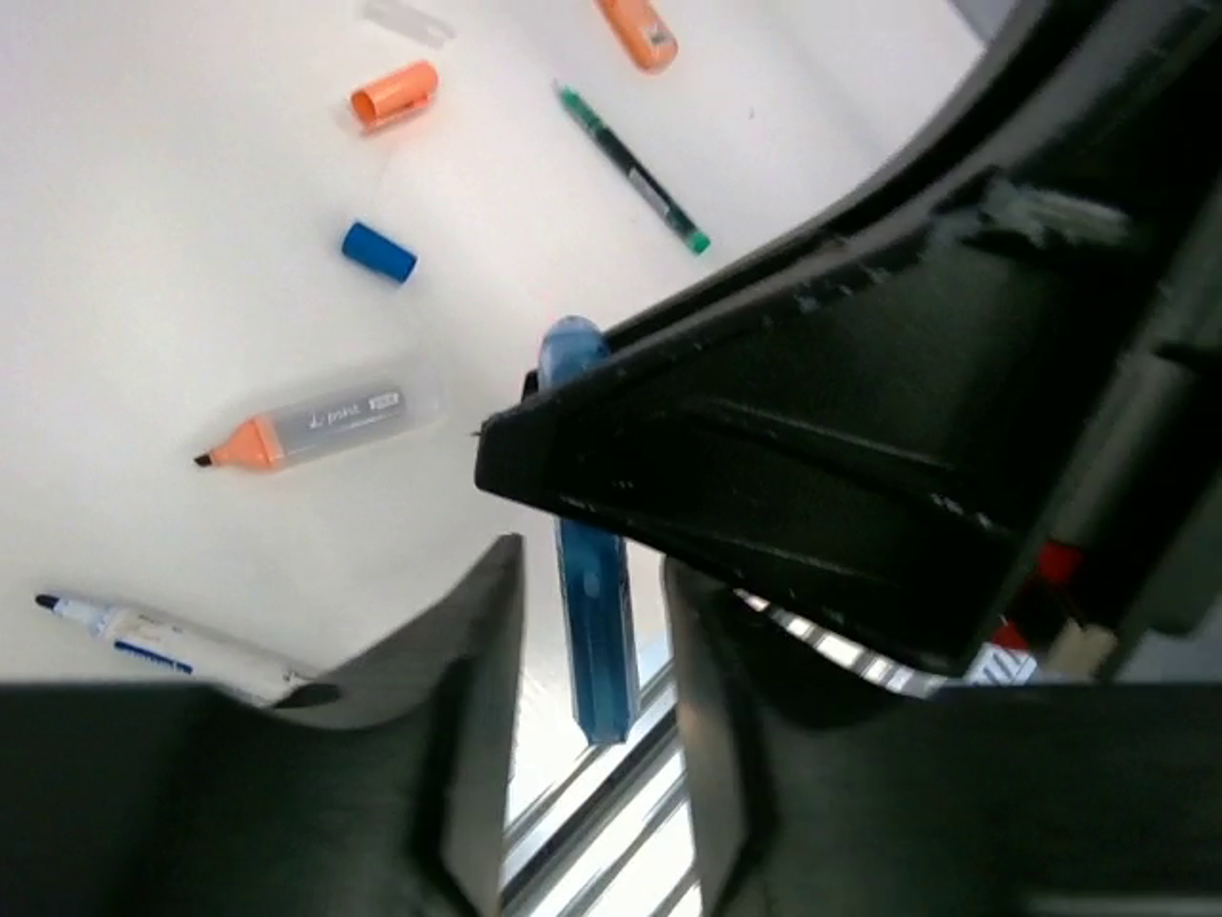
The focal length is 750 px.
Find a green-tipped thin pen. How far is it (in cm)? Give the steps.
Position in the image: (646, 186)
Edges: (557, 85), (703, 249)
Size in pixels = sqrt((703 - 557)^2 + (249 - 85)^2) = 220 px
Physical size: about 12.1 cm
Distance = focal length * physical size / size in pixels = 750 * 12.1 / 220 = 41.2 cm
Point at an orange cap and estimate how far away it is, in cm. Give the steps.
Position in the image: (401, 94)
Edges: (357, 113), (438, 76)
Size in pixels = sqrt((438 - 357)^2 + (113 - 76)^2) = 89 px
Physical size: about 4.4 cm
Distance = focal length * physical size / size in pixels = 750 * 4.4 / 89 = 37.1 cm
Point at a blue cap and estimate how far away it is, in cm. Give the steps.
Position in the image: (367, 247)
Edges: (345, 235), (411, 271)
Size in pixels = sqrt((411 - 345)^2 + (271 - 235)^2) = 75 px
Physical size: about 3.2 cm
Distance = focal length * physical size / size in pixels = 750 * 3.2 / 75 = 32.0 cm
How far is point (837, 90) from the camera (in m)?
0.490
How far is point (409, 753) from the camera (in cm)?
6.5
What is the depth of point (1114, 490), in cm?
9.5
